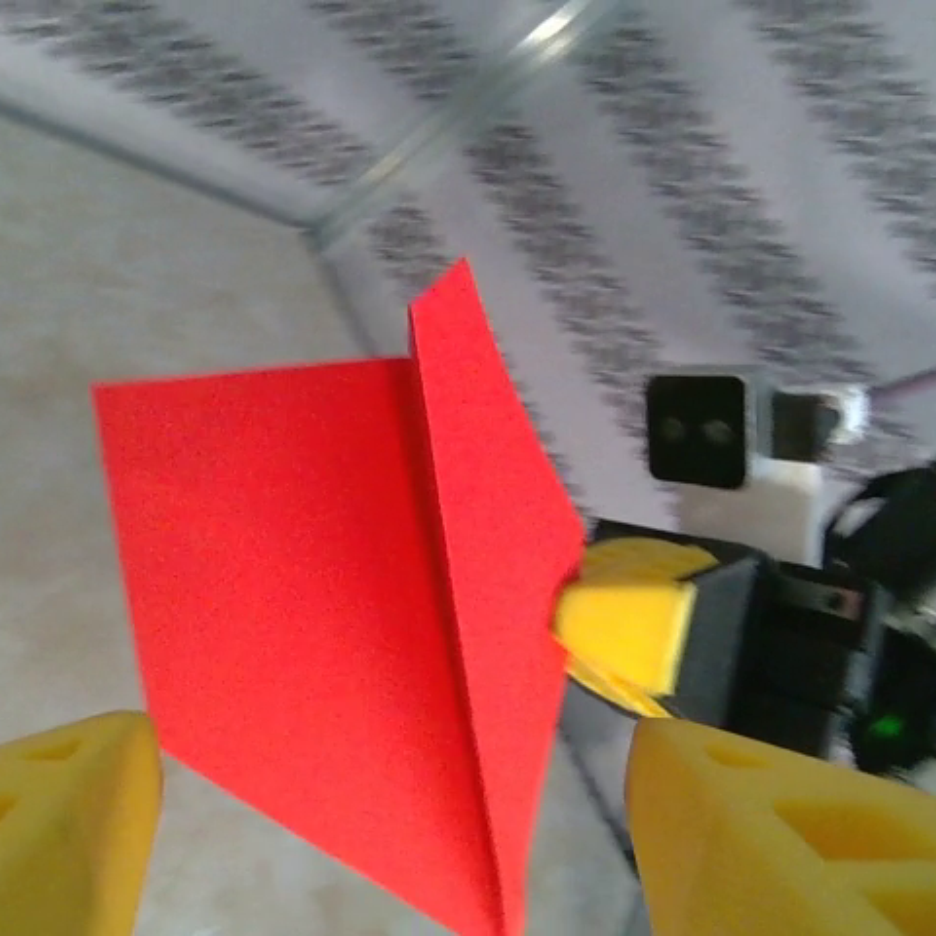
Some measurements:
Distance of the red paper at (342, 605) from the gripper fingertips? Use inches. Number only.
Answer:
4.5
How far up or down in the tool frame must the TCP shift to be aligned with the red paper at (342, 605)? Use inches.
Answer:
down by 2.0
